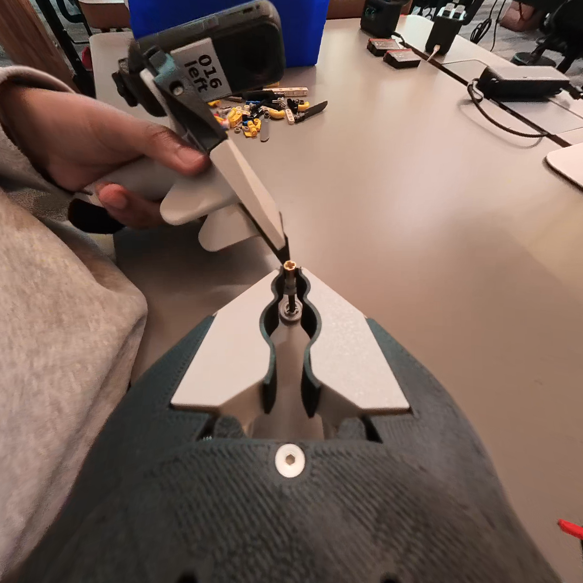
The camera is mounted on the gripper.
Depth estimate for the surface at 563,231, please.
I'd estimate 10.3 in.
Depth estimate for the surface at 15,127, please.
I'd estimate 5.8 in.
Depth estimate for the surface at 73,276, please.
I'd estimate 5.6 in.
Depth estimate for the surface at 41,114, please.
I'd estimate 5.7 in.
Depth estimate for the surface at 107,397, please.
I'd estimate 5.9 in.
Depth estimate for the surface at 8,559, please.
I'd estimate 4.0 in.
